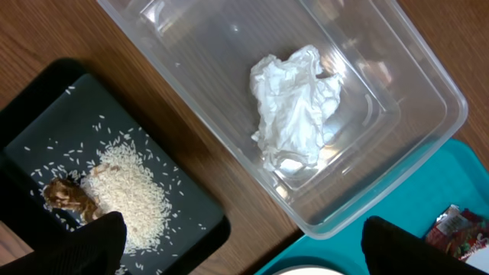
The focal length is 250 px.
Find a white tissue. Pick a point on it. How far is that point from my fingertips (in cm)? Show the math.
Where the fingertips would meet: at (242, 225), depth ≈ 9.5 cm
White tissue: at (298, 98), depth ≈ 26.2 cm
Forward = object depth - fingertip depth = 26.2 - 9.5 = 16.7 cm
Right of the fingertips ≈ 5.7 cm
Down from the fingertips ≈ -7.6 cm
Straight-line distance = sqrt(forward^2 + right^2 + down^2) = sqrt(16.7^2 + 5.7^2 + (-7.6)^2) = 19.2 cm
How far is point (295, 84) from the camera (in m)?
0.26
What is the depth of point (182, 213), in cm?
31.8
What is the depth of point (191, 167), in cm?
31.6
